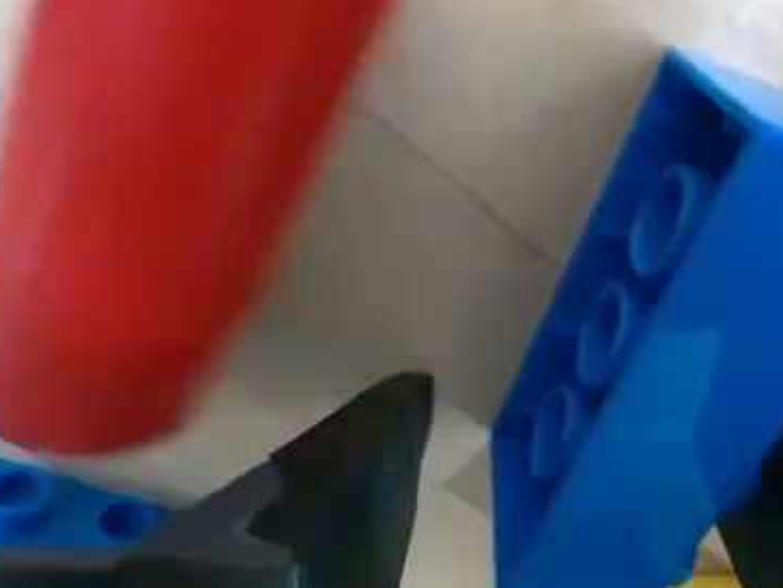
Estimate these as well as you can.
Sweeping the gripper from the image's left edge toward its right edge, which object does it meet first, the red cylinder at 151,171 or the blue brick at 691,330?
the red cylinder
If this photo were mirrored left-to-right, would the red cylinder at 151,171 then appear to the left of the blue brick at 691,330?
no
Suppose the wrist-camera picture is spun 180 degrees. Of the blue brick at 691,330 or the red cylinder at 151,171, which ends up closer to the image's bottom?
the red cylinder
